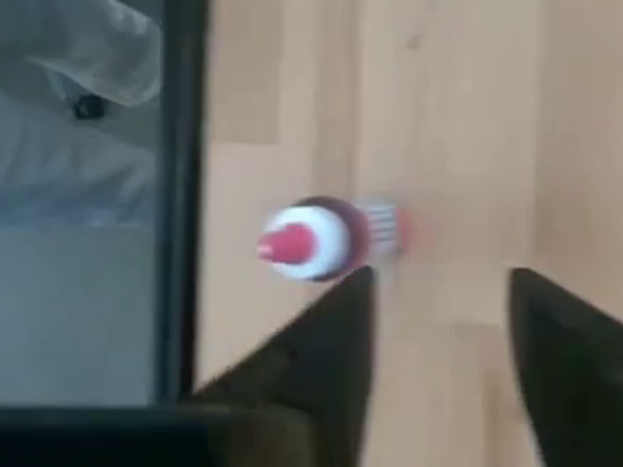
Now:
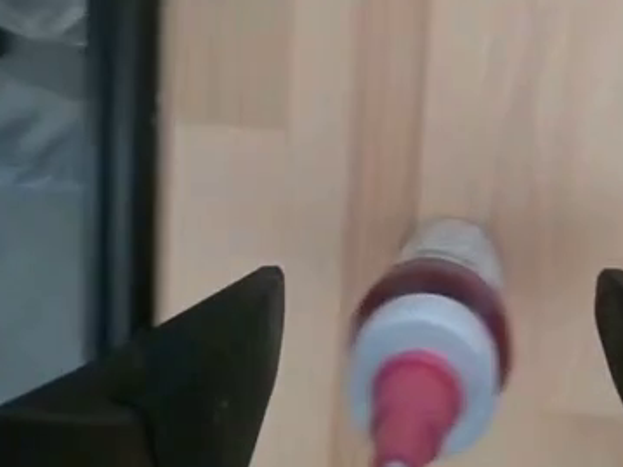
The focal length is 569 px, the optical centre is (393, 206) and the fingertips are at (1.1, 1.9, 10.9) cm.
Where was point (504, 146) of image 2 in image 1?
[405, 151]
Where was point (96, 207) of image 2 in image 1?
[163, 206]
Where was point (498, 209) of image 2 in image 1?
[403, 193]
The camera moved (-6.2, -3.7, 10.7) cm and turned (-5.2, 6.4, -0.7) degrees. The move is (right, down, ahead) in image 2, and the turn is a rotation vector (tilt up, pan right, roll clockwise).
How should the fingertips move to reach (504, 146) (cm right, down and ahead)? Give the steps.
Same point in image 1: (405, 151)
Lens distortion: small
Corrected for the turn = (405, 151) rotated by (5.2, -6.4, 0.7) degrees = (342, 98)
Shift in x = 342 - 504 = -162 px
Pixels from centre = 342 - 393 = -51 px
Depth = (focal length * move right - pixels from centre * move ahead) / shift = (569 * (-6.2) - (-51) * 10.7) / (-162) = (-3527.8 - (-545.7)) / (-162) = -2982.1 / (-162) = 18.4 cm
Right of the camera = (x - centre x) * depth / focal length = (504 - 393) * 18.4 / 569 = 3.6 cm
Down from the camera = (y - centre y) * depth / focal length = (146 - 206) * 18.4 / 569 = -1.9 cm
From the fingertips = (right, down, depth) - fingertips = (3.6, -1.9, 18.4) - (1.1, 1.9, 10.9) = (2.5, -3.8, 7.5) cm
Between the fingers? no
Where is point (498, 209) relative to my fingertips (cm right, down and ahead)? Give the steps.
Same point in image 1: (403, 193)
Lens distortion: small
Corrected for the turn = (403, 193) rotated by (5.2, -6.4, 0.7) degrees = (340, 141)
Shift in x = 340 - 498 = -158 px
Pixels from centre = 340 - 393 = -53 px
Depth = (focal length * move right - pixels from centre * move ahead) / shift = (569 * (-6.2) - (-53) * 10.7) / (-158) = (-3527.8 - (-567.1)) / (-158) = -2960.7 / (-158) = 18.7 cm
Right of the camera = (x - centre x) * depth / focal length = (498 - 393) * 18.7 / 569 = 3.5 cm
Down from the camera = (y - centre y) * depth / focal length = (209 - 206) * 18.7 / 569 = 0.1 cm
From the fingertips = (right, down, depth) - fingertips = (3.5, 0.1, 18.7) - (1.1, 1.9, 10.9) = (2.4, -1.8, 7.8) cm
Between the fingers? no
